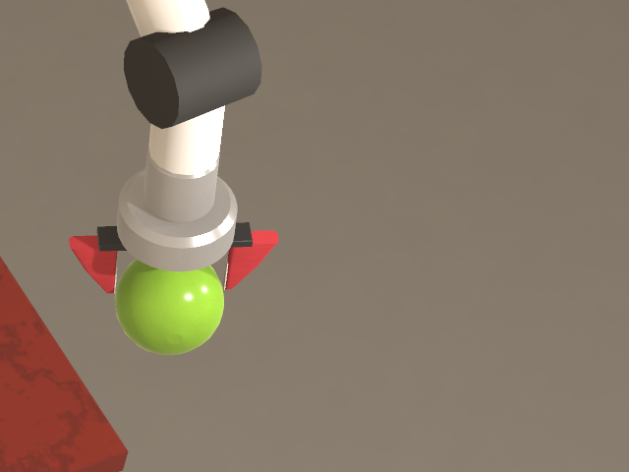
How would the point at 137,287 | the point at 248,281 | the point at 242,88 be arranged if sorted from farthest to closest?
1. the point at 248,281
2. the point at 137,287
3. the point at 242,88

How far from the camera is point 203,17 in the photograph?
1545 millimetres

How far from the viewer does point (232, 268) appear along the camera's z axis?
1688 millimetres

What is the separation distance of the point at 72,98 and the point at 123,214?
1.68m

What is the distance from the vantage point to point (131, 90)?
156.3 cm

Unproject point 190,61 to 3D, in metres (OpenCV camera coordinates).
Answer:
(-0.074, -0.104, 1.525)

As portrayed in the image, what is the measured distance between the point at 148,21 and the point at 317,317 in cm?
162.6

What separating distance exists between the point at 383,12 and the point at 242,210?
0.44 meters

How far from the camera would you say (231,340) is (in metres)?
3.09

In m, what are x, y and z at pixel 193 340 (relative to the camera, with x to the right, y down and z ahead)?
(-0.080, 0.069, 1.685)

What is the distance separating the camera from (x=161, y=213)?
1620mm

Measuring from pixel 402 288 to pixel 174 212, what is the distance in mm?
1605

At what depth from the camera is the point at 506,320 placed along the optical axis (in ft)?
10.53

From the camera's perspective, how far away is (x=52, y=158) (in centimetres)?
322.0

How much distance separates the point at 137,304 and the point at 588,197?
5.827ft

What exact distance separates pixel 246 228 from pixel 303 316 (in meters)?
1.48

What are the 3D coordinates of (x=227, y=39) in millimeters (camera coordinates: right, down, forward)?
(-52, -118, 1541)

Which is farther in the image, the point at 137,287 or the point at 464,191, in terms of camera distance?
the point at 464,191

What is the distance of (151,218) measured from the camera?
162.5cm

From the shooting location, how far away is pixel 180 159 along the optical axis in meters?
1.58

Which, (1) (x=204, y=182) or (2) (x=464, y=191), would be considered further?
(2) (x=464, y=191)

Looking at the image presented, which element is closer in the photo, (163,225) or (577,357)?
(163,225)

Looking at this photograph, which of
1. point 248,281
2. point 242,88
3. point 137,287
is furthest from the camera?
point 248,281
